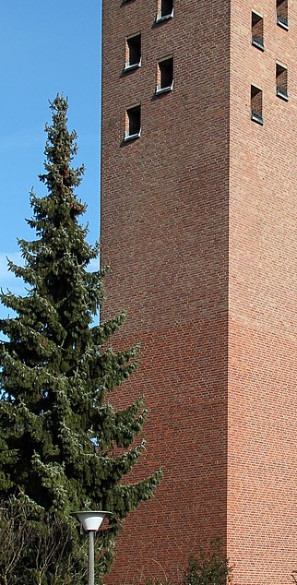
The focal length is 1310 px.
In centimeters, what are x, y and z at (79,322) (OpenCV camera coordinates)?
(-141, 60, 2720)

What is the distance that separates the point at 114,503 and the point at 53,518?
160 centimetres

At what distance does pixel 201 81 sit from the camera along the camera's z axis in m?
30.7

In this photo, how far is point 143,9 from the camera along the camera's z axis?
109ft

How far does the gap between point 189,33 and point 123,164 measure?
148 inches

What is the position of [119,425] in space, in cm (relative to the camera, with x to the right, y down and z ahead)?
(-59, 270, 2715)

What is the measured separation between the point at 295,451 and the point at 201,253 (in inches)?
205

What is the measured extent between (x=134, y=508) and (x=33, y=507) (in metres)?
2.71

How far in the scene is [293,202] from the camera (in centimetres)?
3198

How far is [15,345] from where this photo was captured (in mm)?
27196

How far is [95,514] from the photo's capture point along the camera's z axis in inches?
823

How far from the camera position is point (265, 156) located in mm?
31064

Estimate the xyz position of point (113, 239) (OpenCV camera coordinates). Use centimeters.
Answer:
(-86, -133, 3260)

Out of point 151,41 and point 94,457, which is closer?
point 94,457

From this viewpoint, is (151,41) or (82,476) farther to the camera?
(151,41)

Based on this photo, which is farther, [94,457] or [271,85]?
[271,85]

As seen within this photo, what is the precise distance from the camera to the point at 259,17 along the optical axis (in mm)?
31463

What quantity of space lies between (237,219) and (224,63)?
12.1ft

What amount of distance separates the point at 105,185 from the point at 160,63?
345cm

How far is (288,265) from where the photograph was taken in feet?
103

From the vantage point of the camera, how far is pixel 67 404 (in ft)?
85.6
